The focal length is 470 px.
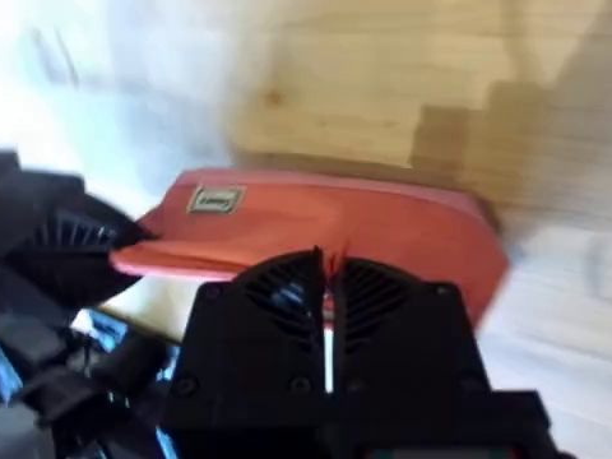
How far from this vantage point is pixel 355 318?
5.54 inches

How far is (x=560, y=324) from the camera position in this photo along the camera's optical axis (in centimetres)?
27.5

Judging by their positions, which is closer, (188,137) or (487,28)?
(487,28)

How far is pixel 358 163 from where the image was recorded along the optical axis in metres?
0.285

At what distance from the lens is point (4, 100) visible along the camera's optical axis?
0.438 metres

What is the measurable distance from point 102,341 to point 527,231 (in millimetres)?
583

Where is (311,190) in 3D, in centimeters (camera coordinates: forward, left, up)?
(25.5, -0.3, 2.1)

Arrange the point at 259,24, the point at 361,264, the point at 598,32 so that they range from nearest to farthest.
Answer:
the point at 361,264 < the point at 598,32 < the point at 259,24

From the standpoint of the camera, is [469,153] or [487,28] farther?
[469,153]

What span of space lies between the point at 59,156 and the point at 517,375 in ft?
1.410

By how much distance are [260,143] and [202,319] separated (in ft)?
0.646

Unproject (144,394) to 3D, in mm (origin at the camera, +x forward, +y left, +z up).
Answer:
(571, 194, -199)

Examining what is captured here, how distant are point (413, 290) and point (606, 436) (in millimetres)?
259

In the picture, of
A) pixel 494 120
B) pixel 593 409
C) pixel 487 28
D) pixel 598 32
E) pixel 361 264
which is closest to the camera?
pixel 361 264

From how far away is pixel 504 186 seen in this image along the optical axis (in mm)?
248

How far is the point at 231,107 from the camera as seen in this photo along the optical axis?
31.1cm

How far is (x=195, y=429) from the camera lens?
0.104 metres

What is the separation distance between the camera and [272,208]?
10.03 inches

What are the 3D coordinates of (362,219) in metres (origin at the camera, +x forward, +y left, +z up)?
(0.234, -0.029, 0.005)

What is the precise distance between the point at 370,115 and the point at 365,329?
160 millimetres

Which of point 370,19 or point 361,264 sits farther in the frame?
point 370,19

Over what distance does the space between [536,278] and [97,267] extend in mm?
258

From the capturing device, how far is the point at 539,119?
221 mm
